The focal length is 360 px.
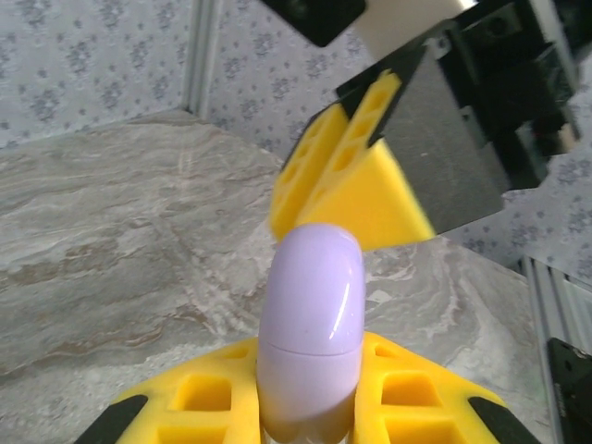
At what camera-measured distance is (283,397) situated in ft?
0.199

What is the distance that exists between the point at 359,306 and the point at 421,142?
0.057 meters

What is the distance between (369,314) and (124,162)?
1.280 ft

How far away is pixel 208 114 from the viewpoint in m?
0.802

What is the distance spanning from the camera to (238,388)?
0.206 ft

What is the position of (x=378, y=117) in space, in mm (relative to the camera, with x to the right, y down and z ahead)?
(24, -29, 102)

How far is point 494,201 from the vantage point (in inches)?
4.44

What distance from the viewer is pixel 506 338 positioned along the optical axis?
1.437 ft

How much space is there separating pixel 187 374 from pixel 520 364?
458 mm

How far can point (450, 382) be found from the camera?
0.206 feet

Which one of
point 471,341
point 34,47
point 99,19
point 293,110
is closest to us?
point 471,341

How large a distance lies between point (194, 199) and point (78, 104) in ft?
0.855

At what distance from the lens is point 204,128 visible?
68.6 cm

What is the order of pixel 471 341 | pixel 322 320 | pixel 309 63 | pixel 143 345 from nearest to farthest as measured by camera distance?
pixel 322 320 → pixel 143 345 → pixel 471 341 → pixel 309 63

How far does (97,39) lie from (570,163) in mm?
739

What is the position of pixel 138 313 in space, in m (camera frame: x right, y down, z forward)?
(-0.142, 0.083, 0.328)

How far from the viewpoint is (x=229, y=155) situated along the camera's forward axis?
62.2 centimetres

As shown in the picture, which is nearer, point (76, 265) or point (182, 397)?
point (182, 397)

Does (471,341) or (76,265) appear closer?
(76,265)

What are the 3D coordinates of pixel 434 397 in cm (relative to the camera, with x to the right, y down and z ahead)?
(2.4, 2.9, 6.1)

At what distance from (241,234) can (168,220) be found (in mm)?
90

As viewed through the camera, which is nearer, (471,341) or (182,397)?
(182,397)

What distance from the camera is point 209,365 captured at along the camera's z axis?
0.070 m
